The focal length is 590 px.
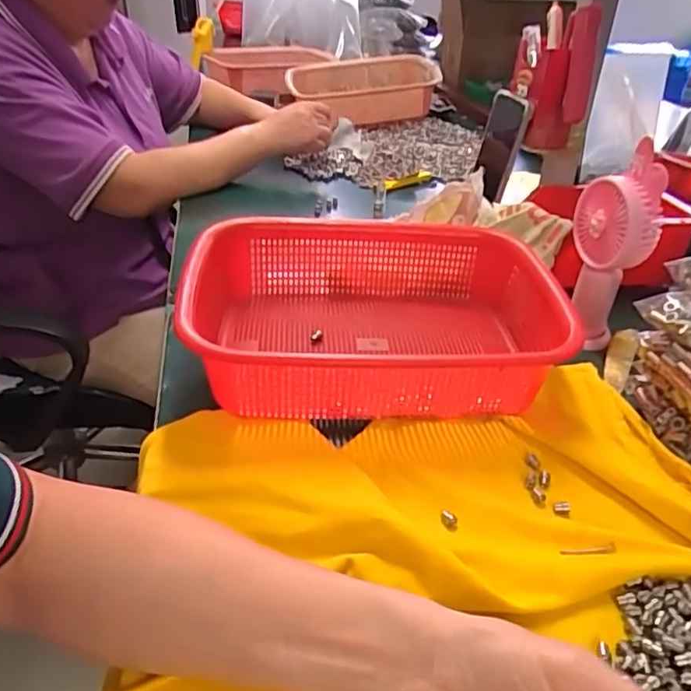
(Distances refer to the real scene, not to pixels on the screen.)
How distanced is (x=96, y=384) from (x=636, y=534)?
82.2 cm

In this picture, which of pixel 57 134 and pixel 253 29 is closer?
pixel 57 134

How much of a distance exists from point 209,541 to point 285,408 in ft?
0.468

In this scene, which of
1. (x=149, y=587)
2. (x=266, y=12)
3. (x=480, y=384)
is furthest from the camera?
(x=266, y=12)

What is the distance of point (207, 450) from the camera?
39.4 centimetres

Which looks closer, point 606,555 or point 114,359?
point 606,555

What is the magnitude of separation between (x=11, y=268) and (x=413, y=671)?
84.9 cm

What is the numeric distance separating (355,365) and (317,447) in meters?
0.069

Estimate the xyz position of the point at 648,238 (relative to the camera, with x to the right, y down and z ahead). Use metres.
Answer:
(0.243, -0.085, 0.462)

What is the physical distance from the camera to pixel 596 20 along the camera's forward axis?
1.810 feet

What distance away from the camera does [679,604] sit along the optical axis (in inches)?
12.10

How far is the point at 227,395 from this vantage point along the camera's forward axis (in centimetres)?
40.5

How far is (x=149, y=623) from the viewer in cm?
25.1

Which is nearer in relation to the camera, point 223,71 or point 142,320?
point 142,320

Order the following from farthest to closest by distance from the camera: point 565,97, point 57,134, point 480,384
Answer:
point 57,134, point 565,97, point 480,384

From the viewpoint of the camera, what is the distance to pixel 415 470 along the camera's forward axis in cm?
38.2

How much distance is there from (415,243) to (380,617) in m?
0.369

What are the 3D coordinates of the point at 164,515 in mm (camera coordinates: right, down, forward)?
(-88, 83, 285)

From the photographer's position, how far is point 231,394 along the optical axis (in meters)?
0.402

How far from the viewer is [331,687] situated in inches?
9.02

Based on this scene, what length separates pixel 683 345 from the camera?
394 millimetres

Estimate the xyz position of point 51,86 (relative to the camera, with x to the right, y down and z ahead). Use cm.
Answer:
(-34.8, -30.6, 74.1)

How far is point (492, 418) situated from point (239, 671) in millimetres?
260
